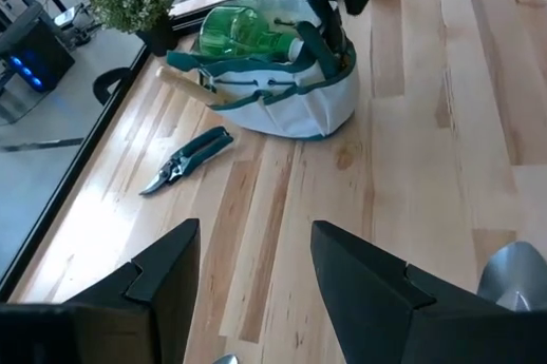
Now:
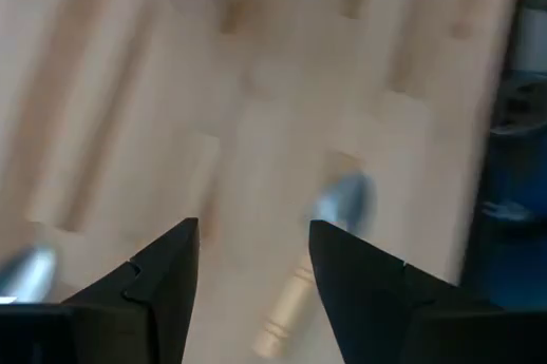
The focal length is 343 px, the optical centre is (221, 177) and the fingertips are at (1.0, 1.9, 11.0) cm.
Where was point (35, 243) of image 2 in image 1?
[227, 353]
